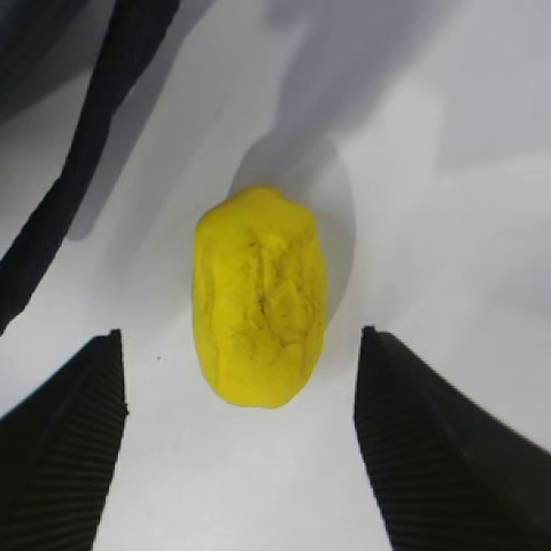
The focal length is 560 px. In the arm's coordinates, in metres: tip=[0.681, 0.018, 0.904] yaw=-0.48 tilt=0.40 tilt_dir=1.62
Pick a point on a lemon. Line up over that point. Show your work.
Lemon: at (260, 299)
Where the gripper would land: (268, 324)
Offset right in the image: about -0.003 m
Offset up in the image: about 0.008 m
Image right, in the arm's axes = (cos(yaw), sin(yaw)) = (cos(-0.48), sin(-0.48)) = (0.887, -0.462)
Image up, in the arm's axes = (-sin(yaw), cos(yaw)) = (0.462, 0.887)
Move = offset right * image right + offset up * image up = -0.003 * (0.887, -0.462) + 0.008 * (0.462, 0.887) = (0.001, 0.008) m
New position = tip + move = (0.681, 0.018) + (0.001, 0.008) = (0.682, 0.026) m
Distance to move = sqrt(0.001^2 + 0.008^2) = 0.008 m
Already lined up (within 0.02 m)? 0.008 < 0.02, so yes
